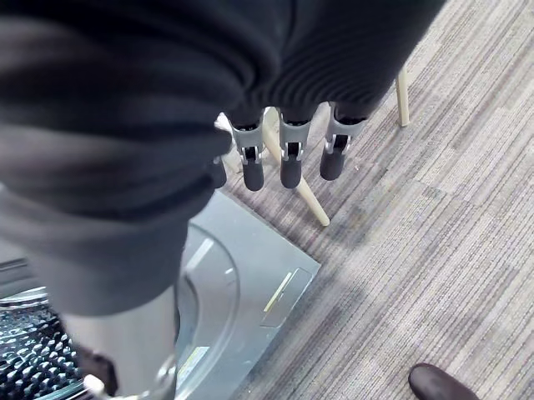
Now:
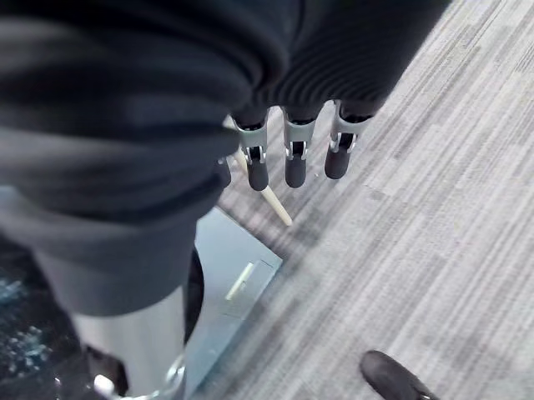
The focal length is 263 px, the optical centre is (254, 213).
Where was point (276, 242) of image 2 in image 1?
[312, 243]
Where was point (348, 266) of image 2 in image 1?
[398, 273]
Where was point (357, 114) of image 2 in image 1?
on the gripper
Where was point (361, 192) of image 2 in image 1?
[412, 188]
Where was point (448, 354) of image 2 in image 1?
[517, 379]
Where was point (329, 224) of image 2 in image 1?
[375, 225]
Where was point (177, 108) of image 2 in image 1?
on the gripper
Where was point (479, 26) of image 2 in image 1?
out of view
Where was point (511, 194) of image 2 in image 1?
out of view
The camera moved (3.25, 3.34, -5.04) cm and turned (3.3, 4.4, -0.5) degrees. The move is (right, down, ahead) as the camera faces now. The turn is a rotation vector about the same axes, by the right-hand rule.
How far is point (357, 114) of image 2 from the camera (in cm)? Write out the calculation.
Match in image 1: it moves with the camera, so can't triangulate
Depth ≈ 10.8 cm
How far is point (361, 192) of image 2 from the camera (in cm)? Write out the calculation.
Match in image 1: (412, 188)
Lens distortion: small
Corrected for the turn = (412, 188) rotated by (-3.3, -4.4, 0.5) degrees = (385, 205)
Shift in x = 385 − 361 = 24 px
Pixels from centre = 385 − 254 = 131 px
Depth = (focal length × move right − pixels from centre × move ahead) / shift = (263 × 3.25 − 131 × (-5.04)) / 24 = (854.75 − (-660.24)) / 24 = 1514.99 / 24 = 63.1 cm
